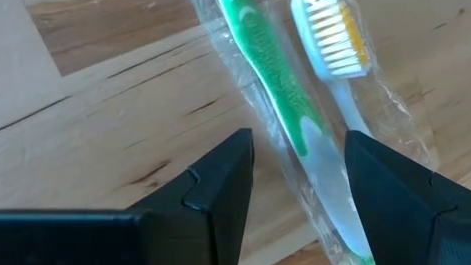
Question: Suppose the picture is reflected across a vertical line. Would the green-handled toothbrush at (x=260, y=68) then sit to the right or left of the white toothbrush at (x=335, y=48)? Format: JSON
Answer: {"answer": "right"}

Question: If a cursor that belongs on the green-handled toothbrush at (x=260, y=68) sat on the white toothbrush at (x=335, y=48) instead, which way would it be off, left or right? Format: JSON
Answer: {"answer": "right"}

